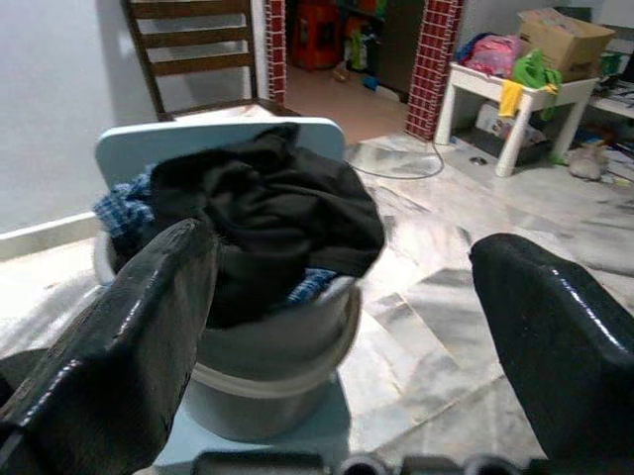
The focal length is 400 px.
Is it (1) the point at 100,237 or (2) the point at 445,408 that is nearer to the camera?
(1) the point at 100,237

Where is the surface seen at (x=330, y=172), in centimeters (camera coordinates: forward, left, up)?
(50.3, -1.7, 8.0)

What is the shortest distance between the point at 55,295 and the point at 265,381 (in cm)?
103.2

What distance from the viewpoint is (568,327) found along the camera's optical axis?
66mm

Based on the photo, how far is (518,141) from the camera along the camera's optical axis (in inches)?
67.97

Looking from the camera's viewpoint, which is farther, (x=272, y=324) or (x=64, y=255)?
(x=64, y=255)

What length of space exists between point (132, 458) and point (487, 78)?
1975 mm

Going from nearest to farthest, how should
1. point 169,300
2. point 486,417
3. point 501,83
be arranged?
point 169,300 < point 486,417 < point 501,83

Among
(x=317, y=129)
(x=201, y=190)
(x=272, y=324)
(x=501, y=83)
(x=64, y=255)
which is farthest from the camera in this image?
(x=501, y=83)

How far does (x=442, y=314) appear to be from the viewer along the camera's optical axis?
1.16m

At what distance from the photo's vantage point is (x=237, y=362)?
401mm

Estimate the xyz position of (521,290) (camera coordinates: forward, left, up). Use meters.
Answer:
(0.080, -0.041, -0.011)

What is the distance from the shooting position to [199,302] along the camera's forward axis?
0.295 feet

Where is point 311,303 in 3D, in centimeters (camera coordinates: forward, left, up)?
(38.0, 0.5, -6.3)

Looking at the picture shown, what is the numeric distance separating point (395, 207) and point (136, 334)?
157.9 centimetres

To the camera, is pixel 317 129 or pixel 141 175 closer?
pixel 141 175

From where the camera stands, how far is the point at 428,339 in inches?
42.64

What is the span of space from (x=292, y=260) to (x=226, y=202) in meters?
0.10

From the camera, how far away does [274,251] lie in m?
0.38

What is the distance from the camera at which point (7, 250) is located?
4.135 feet

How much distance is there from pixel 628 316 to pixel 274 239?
33.8cm

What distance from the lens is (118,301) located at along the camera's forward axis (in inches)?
2.50

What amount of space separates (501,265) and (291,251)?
12.04 inches
